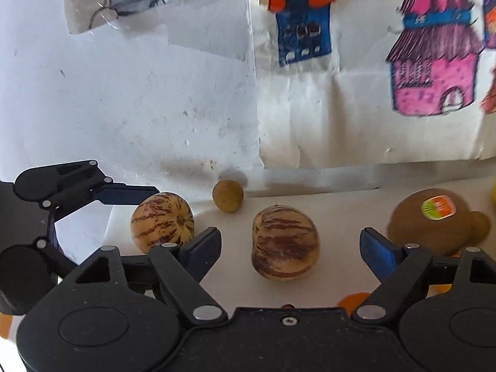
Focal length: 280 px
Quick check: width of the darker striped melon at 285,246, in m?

0.043 metres

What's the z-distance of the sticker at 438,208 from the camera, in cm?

16.2 centimetres

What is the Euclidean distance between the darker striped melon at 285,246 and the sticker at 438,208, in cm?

10.1 centimetres

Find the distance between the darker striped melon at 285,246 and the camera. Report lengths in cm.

16.4 centimetres

